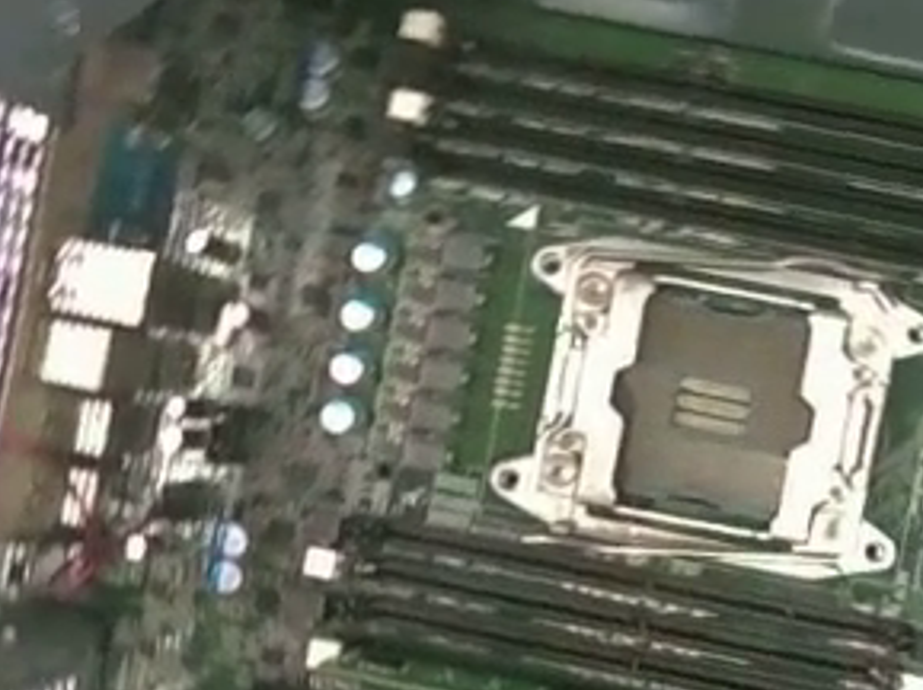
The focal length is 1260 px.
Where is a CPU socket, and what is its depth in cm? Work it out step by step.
Position in the image: (717, 388)
Endpoints: (549, 377), (875, 439)
Size in pixels = √((875 − 549)² + (439 − 377)²) = 332 px
Physical size ≈ 8.3 cm
Depth = focal length × physical size ÷ size in pixels = 1260 × 8.3 ÷ 332 = 31.5 cm
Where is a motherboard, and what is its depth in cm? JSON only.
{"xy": [595, 420], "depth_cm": 31.5}
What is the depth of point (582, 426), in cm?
31.6
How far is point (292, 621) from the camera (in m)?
0.32
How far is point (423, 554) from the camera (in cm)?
32.2
